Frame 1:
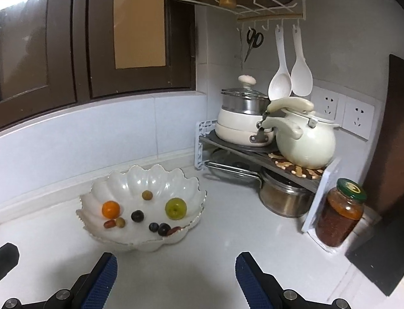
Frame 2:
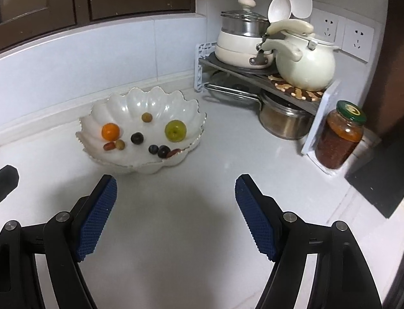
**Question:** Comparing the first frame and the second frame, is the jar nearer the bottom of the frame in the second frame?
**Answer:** No.

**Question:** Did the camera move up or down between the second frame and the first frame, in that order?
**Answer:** Up.

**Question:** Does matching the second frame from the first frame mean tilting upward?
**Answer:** No.

